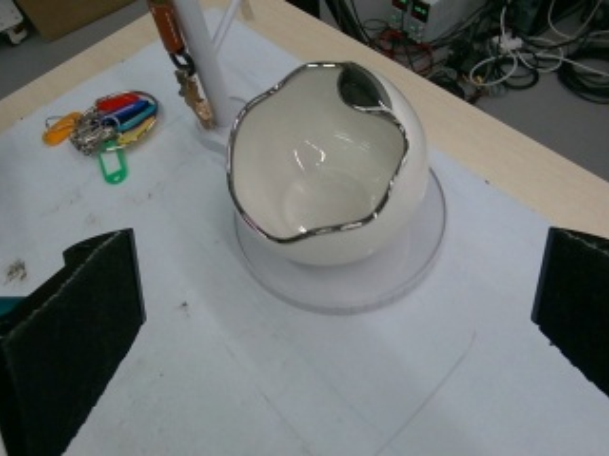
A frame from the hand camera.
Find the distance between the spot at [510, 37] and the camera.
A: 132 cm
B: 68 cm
A
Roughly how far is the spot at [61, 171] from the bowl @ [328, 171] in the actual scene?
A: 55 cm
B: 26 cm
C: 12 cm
B
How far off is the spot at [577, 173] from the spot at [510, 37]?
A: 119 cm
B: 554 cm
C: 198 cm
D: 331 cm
A
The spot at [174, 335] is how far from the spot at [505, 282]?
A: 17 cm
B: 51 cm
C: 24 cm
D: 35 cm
C
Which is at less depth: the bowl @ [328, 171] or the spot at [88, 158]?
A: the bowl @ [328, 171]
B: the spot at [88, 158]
A
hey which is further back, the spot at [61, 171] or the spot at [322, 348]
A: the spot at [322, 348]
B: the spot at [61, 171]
B
